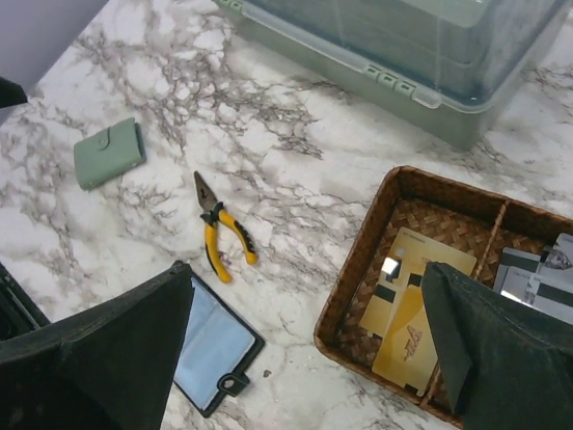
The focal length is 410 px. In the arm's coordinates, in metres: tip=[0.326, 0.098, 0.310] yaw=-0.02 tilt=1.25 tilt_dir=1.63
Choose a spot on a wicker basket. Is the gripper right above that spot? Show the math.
Wicker basket: pixel (479, 221)
Where the gripper would land: (392, 339)
Offset right in the image ≈ 0.100 m
Offset up in the image ≈ 0.116 m
Image right, in the arm's axes = (cos(yaw), sin(yaw)) = (cos(-0.02), sin(-0.02)) = (1.000, -0.020)
Image up, in the arm's axes = (-sin(yaw), cos(yaw)) = (0.020, 1.000)
Move = offset right × image right + offset up × image up = 0.100 × (1.000, -0.020) + 0.116 × (0.020, 1.000) = (0.102, 0.114) m
Target = tip + move = (0.326, 0.098) + (0.102, 0.114) = (0.428, 0.212) m
Length of the move = √(0.102² + 0.114²) = 0.153 m
Lined up (within 0.02 m)? 0.153 ≥ 0.02, so no
